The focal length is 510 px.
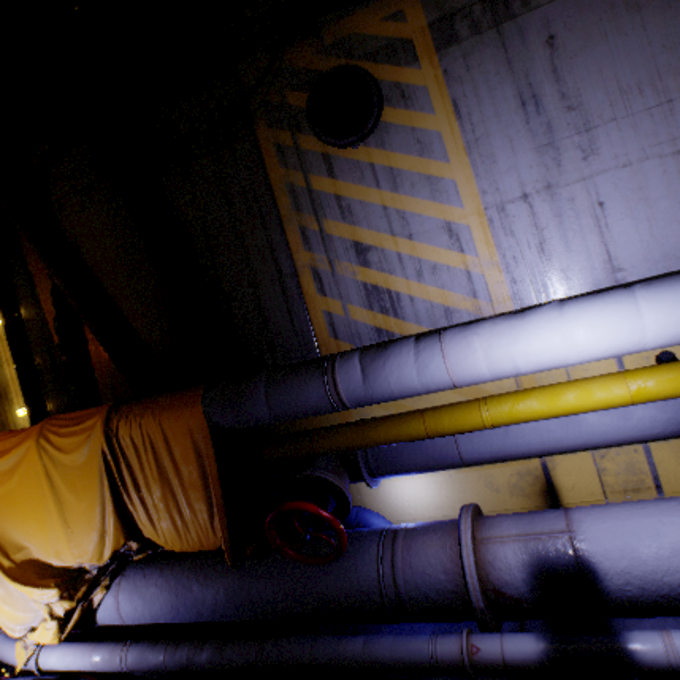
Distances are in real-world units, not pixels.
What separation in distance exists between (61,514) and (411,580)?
3716mm

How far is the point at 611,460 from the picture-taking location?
4898 millimetres

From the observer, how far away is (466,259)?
4934 mm

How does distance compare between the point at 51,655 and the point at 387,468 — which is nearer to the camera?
the point at 387,468

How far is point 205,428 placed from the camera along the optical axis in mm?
4822

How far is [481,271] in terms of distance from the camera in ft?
16.1

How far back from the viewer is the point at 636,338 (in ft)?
11.5

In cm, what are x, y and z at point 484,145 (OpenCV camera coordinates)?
(137, -188, 465)

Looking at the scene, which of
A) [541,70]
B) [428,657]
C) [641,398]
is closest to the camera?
[641,398]

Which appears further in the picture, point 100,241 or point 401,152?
point 100,241

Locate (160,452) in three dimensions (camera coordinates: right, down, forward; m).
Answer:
(-1.76, 1.06, 5.11)

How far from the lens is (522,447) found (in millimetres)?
4413

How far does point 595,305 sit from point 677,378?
0.73 meters

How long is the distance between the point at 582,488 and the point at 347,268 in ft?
10.1

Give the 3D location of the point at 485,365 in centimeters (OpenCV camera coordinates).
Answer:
(109, 16, 389)

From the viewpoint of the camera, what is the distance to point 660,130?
4176 mm

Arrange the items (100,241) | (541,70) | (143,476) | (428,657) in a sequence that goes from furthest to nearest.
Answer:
1. (100,241)
2. (143,476)
3. (541,70)
4. (428,657)

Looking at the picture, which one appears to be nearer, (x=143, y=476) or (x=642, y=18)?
(x=642, y=18)

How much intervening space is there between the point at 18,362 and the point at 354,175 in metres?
5.32

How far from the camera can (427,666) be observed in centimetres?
401

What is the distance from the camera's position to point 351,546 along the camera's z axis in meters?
4.78

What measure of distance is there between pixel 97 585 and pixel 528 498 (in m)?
4.54

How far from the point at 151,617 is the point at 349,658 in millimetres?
2347
